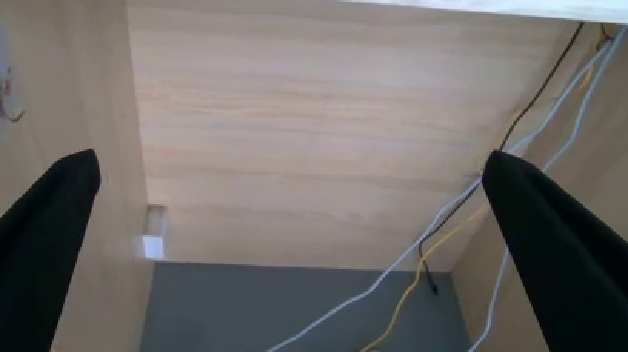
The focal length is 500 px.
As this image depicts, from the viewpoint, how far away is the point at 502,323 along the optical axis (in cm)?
107.3

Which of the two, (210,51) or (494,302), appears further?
(494,302)

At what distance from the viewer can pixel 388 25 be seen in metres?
0.806

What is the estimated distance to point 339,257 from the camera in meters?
1.223

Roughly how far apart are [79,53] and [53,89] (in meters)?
0.089

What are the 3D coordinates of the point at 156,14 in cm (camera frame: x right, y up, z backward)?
(-23.4, 24.0, -74.6)

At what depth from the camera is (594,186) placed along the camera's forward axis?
0.855m

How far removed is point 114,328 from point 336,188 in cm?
50.2

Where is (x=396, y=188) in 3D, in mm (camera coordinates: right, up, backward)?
(167, -26, -1071)

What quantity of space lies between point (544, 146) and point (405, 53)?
324 mm

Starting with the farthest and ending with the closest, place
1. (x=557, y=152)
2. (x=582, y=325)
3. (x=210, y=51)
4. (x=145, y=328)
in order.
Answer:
(x=145, y=328) > (x=557, y=152) > (x=210, y=51) > (x=582, y=325)

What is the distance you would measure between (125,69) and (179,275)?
56.5cm

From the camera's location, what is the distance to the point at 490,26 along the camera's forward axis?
832mm

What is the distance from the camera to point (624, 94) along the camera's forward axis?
2.656 ft

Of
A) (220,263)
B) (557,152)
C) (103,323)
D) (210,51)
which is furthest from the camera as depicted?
(220,263)

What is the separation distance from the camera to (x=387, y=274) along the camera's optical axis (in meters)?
1.249

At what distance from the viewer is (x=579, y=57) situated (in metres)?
0.856

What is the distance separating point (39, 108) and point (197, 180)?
0.591 m

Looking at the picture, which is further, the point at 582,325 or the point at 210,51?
the point at 210,51

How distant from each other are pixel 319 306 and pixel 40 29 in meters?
0.902

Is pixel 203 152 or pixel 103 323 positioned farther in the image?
pixel 203 152

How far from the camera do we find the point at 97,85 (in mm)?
598

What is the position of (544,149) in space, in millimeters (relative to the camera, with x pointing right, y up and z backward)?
(409, 46, -965)
